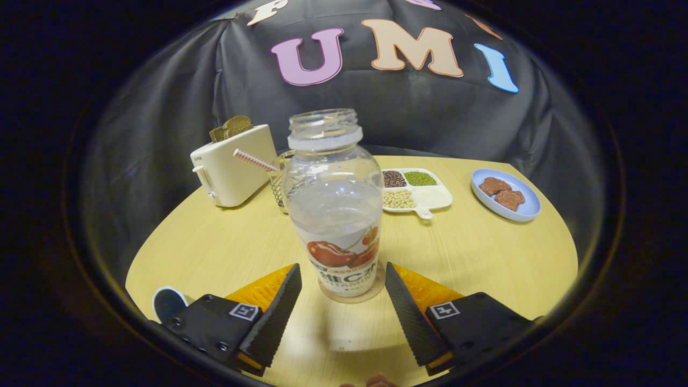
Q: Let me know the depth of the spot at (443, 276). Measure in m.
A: The camera is 0.174 meters from the spot at (443, 276).
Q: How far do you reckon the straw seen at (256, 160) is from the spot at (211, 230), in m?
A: Best guess: 0.215 meters.
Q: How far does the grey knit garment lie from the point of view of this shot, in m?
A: I don't see a grey knit garment.
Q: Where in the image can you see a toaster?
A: (234, 163)
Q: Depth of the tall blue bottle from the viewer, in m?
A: I don't see any tall blue bottle in this image.
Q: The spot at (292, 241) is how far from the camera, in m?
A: About 0.264 meters from the camera.
